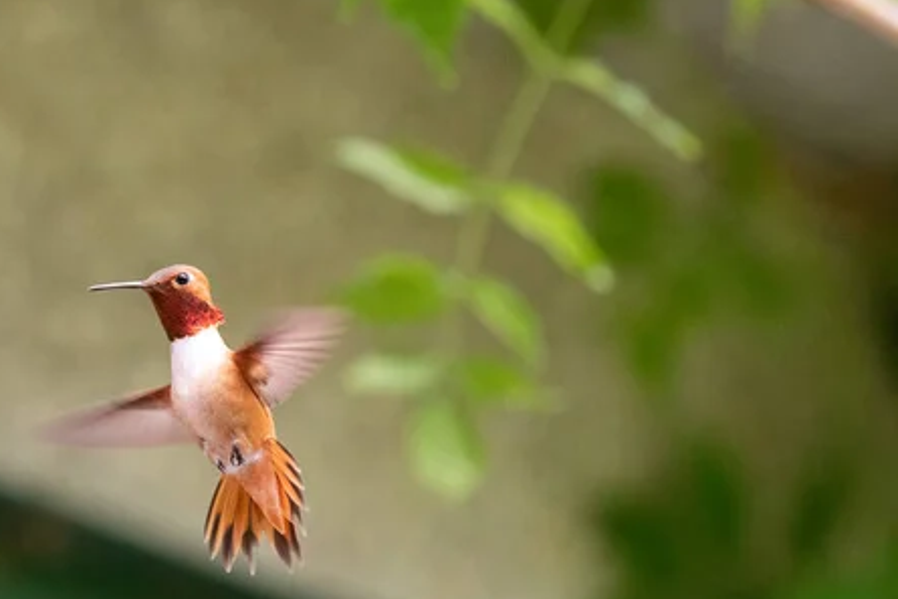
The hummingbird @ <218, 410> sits 457 mm from the camera.
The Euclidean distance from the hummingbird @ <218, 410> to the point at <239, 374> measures 10 mm.
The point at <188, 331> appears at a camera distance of 449 mm.
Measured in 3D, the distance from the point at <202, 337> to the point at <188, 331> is 4 mm.
